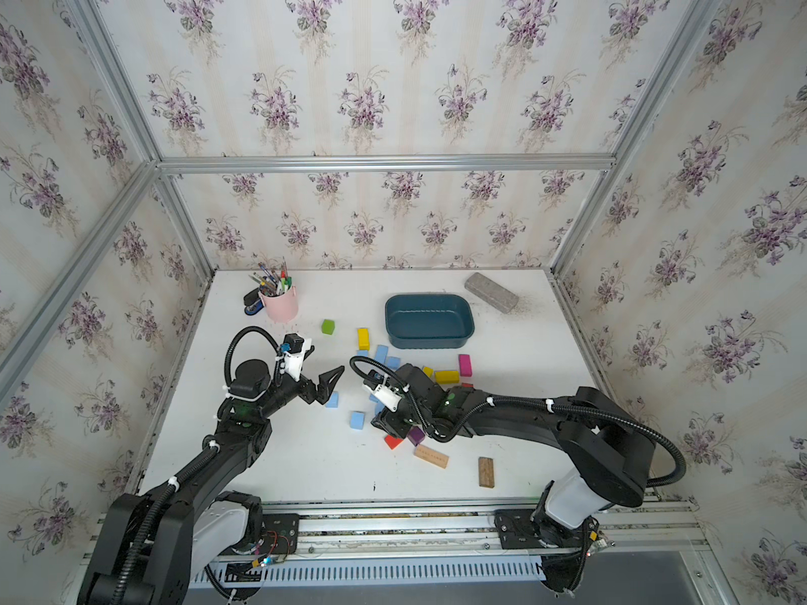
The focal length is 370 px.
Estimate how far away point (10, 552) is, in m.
0.585
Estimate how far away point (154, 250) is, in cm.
96.6
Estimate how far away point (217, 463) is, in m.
0.533
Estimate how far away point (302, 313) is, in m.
1.115
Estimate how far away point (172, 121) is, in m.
0.886
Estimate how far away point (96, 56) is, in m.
0.751
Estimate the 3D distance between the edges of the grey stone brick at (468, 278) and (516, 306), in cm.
16.5
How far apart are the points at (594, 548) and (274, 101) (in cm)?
117.9
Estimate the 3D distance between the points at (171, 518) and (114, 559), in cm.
6.8
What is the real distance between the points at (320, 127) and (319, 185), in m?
0.164
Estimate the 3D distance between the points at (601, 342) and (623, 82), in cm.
66.5
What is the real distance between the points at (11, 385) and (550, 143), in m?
1.205
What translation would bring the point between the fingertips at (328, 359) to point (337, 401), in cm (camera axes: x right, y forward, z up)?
1.0, 10.6, -12.1
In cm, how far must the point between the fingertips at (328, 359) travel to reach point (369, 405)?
19.0
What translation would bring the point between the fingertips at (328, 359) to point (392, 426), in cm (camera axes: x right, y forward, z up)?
13.9, -5.5, -13.1
